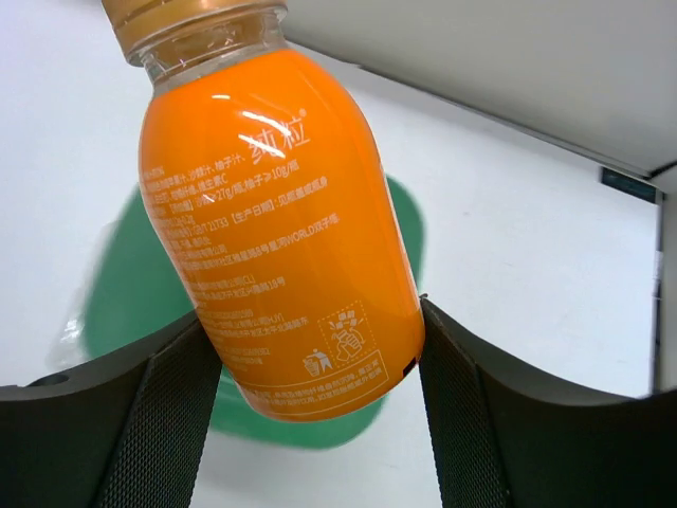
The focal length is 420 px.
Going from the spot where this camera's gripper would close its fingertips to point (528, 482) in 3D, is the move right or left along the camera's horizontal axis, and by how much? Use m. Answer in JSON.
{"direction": "right", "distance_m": 0.036}

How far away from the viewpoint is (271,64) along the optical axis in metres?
0.094

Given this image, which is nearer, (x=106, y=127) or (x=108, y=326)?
(x=108, y=326)

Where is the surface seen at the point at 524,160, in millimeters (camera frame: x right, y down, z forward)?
(302, -163, 670)

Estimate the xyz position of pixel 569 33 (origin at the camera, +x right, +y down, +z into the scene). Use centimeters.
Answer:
(29.5, -29.0, 52.4)

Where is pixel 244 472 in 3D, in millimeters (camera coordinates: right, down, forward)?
(-109, 246, 478)

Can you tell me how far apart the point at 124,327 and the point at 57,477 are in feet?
0.859

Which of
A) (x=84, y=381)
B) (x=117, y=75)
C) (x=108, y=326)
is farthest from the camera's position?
(x=117, y=75)

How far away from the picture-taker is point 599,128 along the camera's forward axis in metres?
0.653

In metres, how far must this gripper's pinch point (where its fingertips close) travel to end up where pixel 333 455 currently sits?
0.413

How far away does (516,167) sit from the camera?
2.178 ft

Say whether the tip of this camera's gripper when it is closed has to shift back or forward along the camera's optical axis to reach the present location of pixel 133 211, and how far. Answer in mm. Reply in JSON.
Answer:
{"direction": "forward", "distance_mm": 140}

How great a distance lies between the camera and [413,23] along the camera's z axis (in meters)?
0.571

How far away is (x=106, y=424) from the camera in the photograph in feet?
0.237

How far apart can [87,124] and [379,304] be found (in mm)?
601

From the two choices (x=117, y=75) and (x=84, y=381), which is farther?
(x=117, y=75)

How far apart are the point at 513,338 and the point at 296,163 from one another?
567mm

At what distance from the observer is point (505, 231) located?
627 mm

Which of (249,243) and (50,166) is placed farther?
(50,166)

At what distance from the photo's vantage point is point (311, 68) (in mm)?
100

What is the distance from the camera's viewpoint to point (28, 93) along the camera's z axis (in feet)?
1.813

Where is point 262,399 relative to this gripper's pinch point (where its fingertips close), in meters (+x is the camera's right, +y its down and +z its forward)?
(-0.015, 0.022, -0.034)

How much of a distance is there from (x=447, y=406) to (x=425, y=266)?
19.48 inches

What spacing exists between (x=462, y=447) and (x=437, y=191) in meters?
0.567

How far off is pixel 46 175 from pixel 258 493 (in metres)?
0.477

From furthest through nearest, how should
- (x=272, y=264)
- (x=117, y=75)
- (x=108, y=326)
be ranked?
(x=117, y=75), (x=108, y=326), (x=272, y=264)

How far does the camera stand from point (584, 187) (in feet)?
2.216
